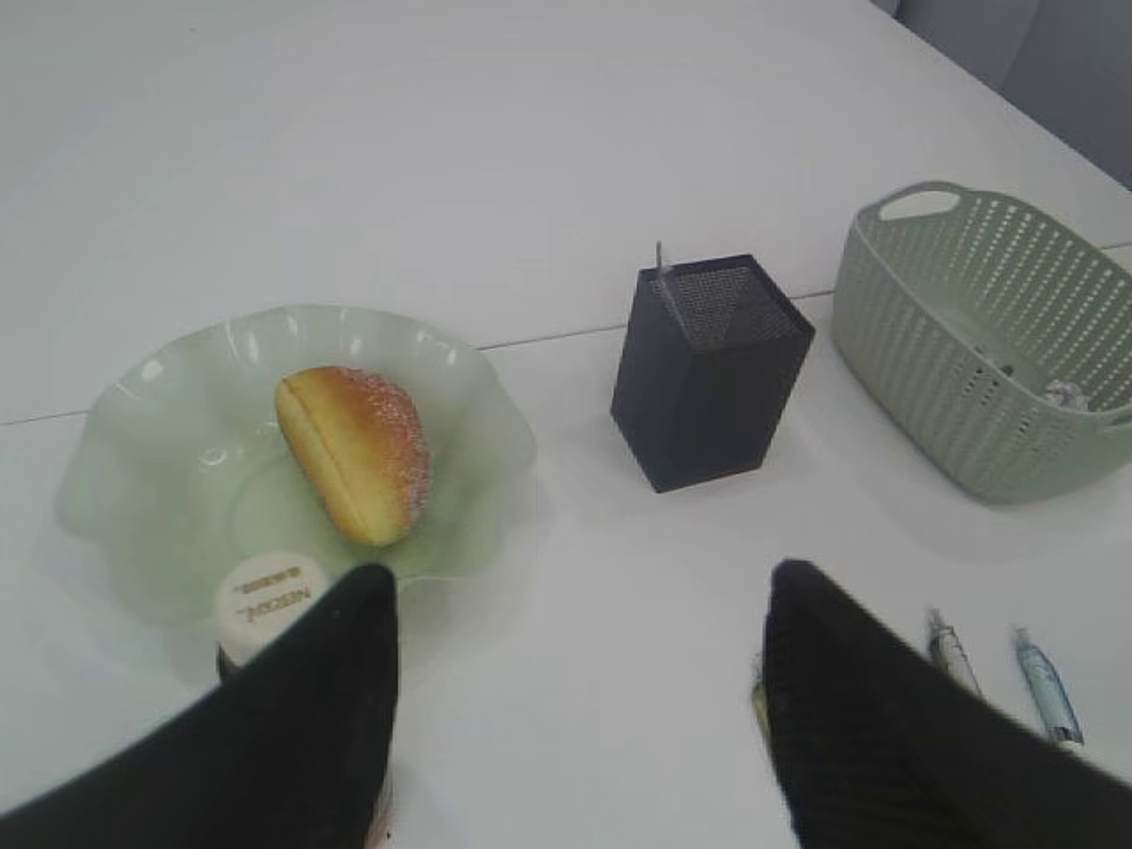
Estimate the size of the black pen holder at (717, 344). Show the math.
Actual size ~ 13.1 cm
Edge pixels: (687, 484), (735, 258)
Size in pixels = sqrt((735 - 687)**2 + (484 - 258)**2) = 231 px
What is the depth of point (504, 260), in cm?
64.7
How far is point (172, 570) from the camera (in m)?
0.410
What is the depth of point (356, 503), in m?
0.420
